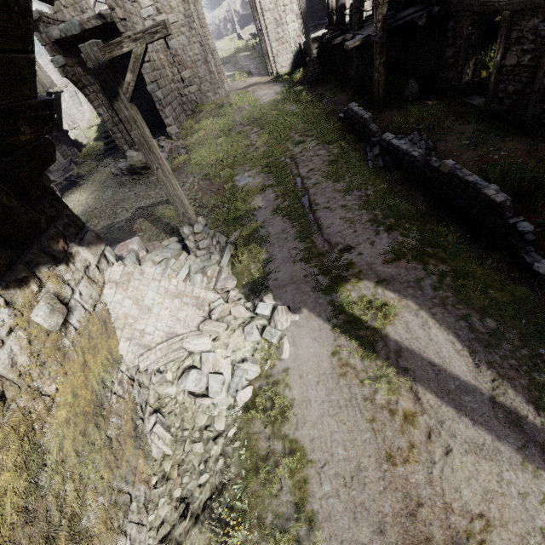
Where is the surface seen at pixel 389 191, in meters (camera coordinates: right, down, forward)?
(3.15, -2.19, 7.33)

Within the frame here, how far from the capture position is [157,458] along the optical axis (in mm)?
4383

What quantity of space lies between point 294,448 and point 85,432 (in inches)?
106

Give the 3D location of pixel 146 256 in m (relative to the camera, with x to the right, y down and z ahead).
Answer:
(-3.38, -0.42, 7.29)

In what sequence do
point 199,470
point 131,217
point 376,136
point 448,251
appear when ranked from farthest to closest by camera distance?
point 131,217 > point 376,136 > point 448,251 > point 199,470

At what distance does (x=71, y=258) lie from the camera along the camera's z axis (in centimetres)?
432

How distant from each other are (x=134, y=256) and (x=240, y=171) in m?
5.56

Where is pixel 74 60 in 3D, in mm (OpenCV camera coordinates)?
(-9803, -10478, 13492)

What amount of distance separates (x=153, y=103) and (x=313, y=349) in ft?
69.9

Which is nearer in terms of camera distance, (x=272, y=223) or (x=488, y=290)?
(x=488, y=290)

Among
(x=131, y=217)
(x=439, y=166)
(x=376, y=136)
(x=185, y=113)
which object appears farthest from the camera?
(x=185, y=113)

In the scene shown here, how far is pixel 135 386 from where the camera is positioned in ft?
15.2

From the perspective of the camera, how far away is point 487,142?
7492mm

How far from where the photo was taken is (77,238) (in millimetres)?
4613

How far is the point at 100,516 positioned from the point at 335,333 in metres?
3.93

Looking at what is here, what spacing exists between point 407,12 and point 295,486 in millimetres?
14494

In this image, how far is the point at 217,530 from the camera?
3479mm

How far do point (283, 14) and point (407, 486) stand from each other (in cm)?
2367

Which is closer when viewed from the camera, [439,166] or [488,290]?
[488,290]

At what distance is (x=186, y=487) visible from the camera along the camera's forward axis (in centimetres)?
400

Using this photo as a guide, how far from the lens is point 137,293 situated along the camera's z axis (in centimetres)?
511

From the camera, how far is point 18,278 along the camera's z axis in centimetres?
332

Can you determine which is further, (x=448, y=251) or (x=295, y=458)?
(x=448, y=251)
